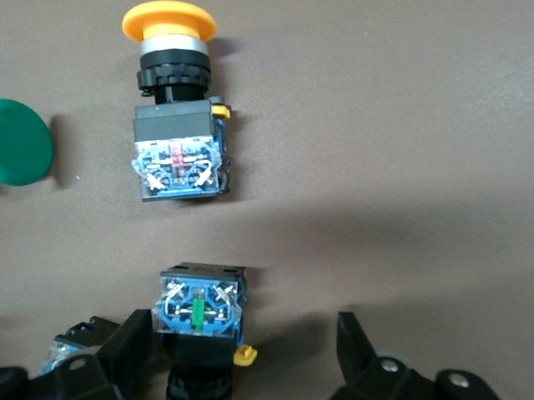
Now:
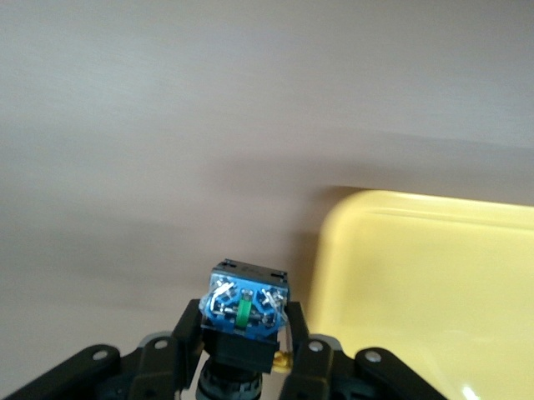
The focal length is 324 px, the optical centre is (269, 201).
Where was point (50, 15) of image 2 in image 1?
out of view
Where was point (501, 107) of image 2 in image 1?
out of view
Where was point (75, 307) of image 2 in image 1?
[478, 252]
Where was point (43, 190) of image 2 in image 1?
[388, 57]
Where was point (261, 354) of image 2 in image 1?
moved
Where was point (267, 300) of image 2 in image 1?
moved
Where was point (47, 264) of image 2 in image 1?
[416, 185]
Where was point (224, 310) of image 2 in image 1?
moved
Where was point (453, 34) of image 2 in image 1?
out of view
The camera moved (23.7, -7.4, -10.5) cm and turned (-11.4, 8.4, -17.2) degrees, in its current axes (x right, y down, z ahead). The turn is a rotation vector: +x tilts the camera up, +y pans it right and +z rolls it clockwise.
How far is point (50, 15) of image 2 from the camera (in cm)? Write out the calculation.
Same point in image 1: out of view, so can't triangulate
Estimated depth ~ 22.7 cm
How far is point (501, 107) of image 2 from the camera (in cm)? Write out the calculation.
Same point in image 1: out of view, so can't triangulate
Estimated depth ~ 25.2 cm
